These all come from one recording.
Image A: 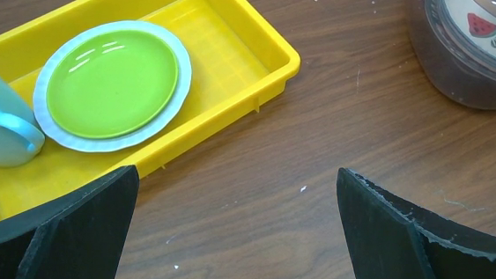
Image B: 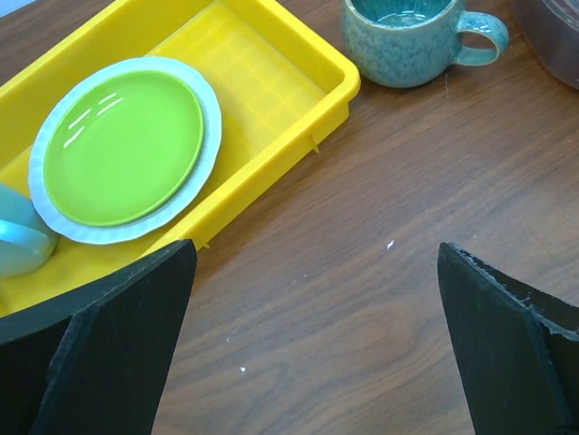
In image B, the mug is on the left.
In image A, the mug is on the left.
